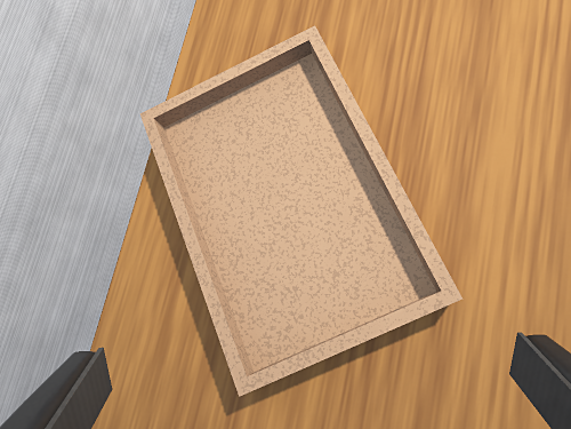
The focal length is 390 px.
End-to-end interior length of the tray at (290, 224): 16.2 cm
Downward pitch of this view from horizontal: 74 deg
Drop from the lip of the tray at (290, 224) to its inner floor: 1.4 cm
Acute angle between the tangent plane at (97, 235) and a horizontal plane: 90 deg
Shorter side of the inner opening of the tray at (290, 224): 10.8 cm
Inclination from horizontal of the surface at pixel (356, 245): 0 deg
